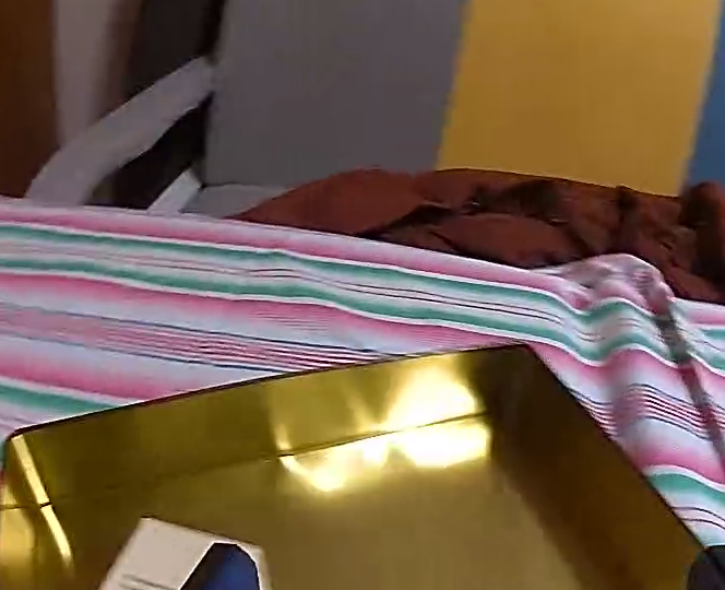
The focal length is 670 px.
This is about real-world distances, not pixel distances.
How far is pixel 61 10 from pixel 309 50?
72.2cm

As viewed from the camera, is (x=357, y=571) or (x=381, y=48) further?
(x=381, y=48)

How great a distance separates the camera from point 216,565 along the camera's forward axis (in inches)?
4.17

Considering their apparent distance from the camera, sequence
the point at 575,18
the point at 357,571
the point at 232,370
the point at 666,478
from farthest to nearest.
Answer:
1. the point at 575,18
2. the point at 232,370
3. the point at 666,478
4. the point at 357,571

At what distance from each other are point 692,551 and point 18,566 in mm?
286

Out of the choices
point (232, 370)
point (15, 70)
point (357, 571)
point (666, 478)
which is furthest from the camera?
point (15, 70)

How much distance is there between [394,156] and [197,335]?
2.156ft

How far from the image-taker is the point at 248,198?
1039 mm

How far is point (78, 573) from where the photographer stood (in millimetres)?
276

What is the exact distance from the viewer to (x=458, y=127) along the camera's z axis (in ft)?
3.25

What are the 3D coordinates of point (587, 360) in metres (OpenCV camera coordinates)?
(0.157, 0.044, 0.448)

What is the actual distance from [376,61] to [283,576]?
2.784 feet

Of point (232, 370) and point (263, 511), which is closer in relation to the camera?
point (263, 511)

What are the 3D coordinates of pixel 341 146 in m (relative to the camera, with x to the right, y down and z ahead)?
(-0.037, -0.231, 1.035)

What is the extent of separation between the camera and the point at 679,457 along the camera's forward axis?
34.8 centimetres

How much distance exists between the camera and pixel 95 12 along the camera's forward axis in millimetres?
1304

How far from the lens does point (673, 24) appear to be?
887mm

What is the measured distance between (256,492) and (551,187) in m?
0.53

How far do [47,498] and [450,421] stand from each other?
0.730 feet

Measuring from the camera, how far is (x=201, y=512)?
31.0cm

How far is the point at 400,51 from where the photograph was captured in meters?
0.97

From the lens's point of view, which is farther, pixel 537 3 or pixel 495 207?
pixel 537 3

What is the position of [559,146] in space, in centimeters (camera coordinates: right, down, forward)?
(29.2, -22.9, 97.1)
